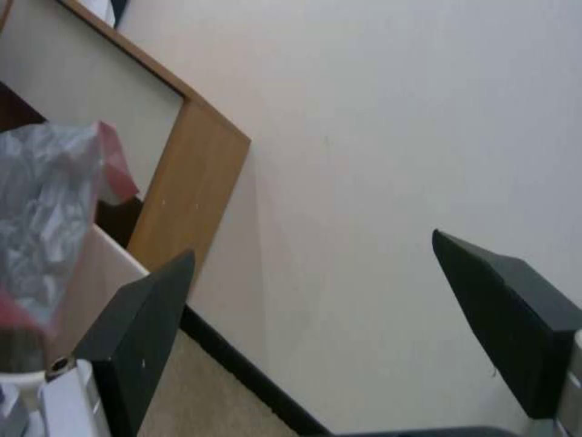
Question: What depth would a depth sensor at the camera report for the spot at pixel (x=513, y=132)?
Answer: 69.4 cm.

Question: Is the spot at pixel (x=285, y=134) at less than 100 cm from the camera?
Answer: Yes.

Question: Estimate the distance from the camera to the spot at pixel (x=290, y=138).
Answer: 78.3 cm.

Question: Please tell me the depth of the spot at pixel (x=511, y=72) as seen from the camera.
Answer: 69.4 cm.

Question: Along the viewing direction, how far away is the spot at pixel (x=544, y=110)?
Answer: 68.3 cm.

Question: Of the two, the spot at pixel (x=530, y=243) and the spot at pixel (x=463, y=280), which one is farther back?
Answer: The spot at pixel (x=530, y=243).

